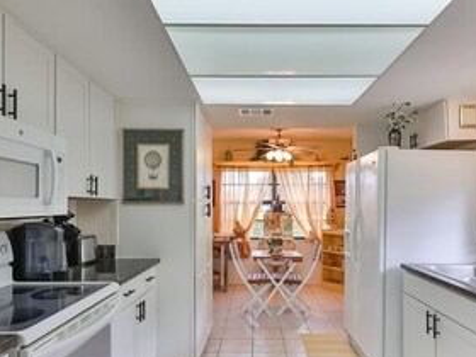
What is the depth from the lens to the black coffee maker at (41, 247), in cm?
206.1
